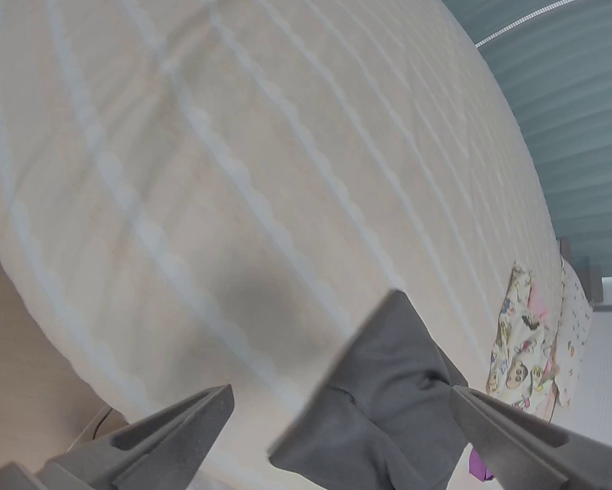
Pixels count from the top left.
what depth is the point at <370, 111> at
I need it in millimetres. Seen from the camera, the point at <370, 111> lies at a depth of 259 mm.
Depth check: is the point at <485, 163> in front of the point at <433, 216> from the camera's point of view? no
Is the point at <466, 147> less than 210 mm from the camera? no
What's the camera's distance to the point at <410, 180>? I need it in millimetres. Along the camera's viewing axis, the point at <410, 180> is 271 mm out.
